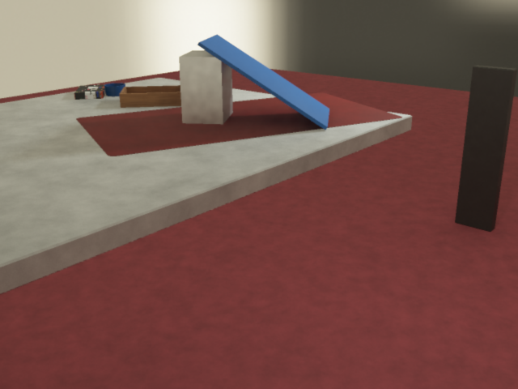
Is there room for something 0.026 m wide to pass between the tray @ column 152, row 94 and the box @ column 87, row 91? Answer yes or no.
yes
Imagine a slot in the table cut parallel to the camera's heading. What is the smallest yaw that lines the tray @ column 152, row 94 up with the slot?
85 degrees
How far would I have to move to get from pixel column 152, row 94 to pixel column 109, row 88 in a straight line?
0.161 m
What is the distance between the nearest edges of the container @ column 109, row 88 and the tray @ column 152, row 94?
0.041 m
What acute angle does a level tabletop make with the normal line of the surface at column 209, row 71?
0 degrees
